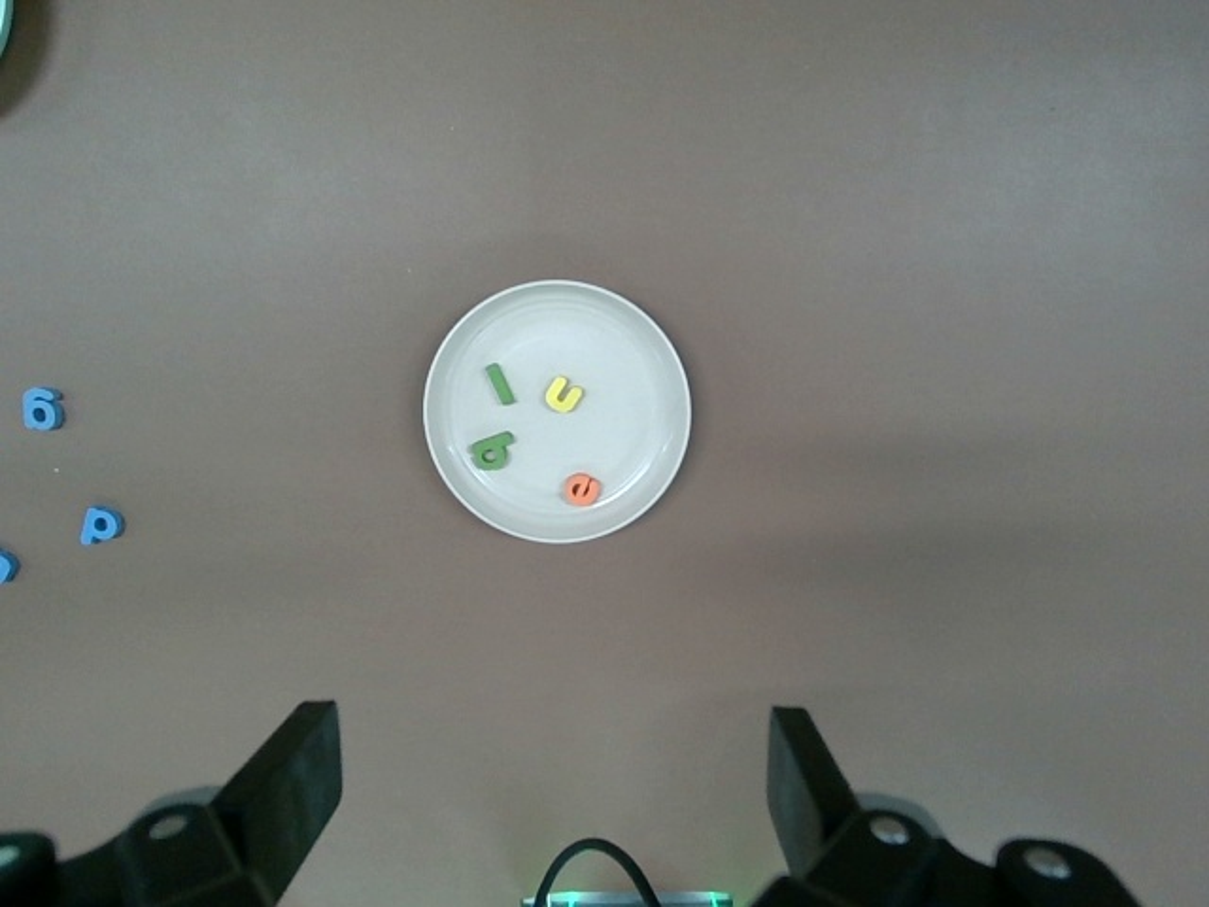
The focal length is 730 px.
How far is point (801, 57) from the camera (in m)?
0.514
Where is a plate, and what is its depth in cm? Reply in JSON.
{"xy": [556, 392], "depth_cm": 55.9}
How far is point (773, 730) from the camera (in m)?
0.143
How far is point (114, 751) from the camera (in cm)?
63.5
